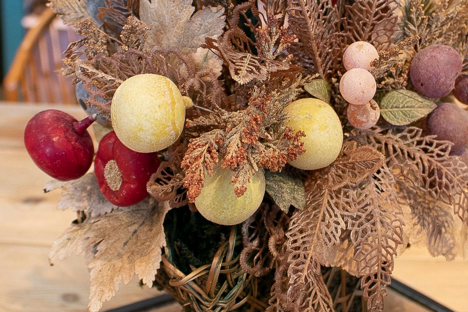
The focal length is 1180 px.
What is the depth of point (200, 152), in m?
0.621
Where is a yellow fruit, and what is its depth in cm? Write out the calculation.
Location: (148, 113)
Edges: (146, 73), (148, 152)
Size in pixels = sqrt((148 - 146)^2 + (152 - 73)^2) = 79 px
Real size ≈ 4.2 cm
Depth = focal length * real size / size in pixels = 1180 * 4.2 / 79 = 62.7 cm
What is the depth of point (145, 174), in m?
0.680
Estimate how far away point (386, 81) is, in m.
0.691
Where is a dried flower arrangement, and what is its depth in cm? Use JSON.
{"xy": [277, 71], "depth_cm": 64.9}
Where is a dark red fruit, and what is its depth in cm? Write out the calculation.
Location: (122, 171)
Edges: (105, 135), (138, 203)
Size in pixels = sqrt((138 - 105)^2 + (203 - 135)^2) = 76 px
Real size ≈ 4.3 cm
Depth = focal length * real size / size in pixels = 1180 * 4.3 / 76 = 66.8 cm
